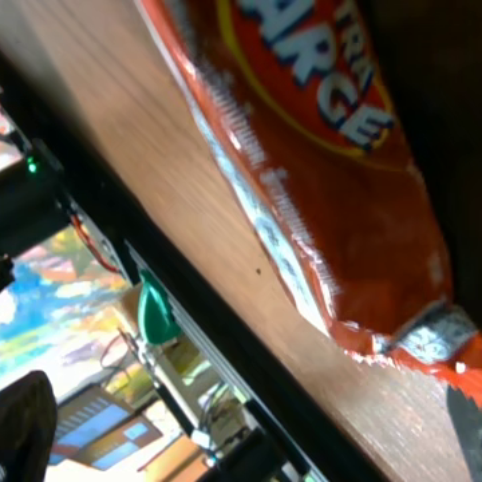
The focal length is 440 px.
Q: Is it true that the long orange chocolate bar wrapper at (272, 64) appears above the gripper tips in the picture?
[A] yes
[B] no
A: A
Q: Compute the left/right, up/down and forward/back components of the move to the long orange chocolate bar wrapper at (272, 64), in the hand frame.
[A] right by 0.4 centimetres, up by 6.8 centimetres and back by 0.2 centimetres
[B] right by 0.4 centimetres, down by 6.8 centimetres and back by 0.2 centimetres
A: A
